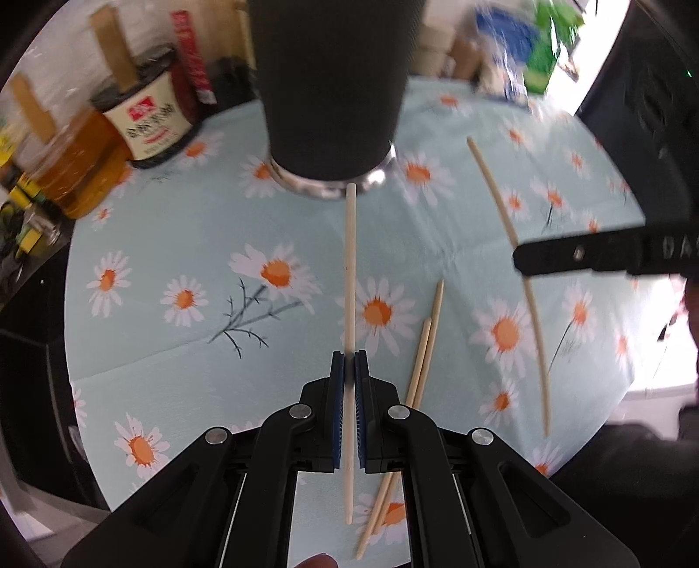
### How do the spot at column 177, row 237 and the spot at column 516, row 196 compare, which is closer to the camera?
spot at column 177, row 237

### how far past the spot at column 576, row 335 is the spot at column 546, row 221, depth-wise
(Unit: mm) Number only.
33

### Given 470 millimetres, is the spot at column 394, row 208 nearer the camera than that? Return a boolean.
true

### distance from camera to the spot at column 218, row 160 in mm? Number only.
215

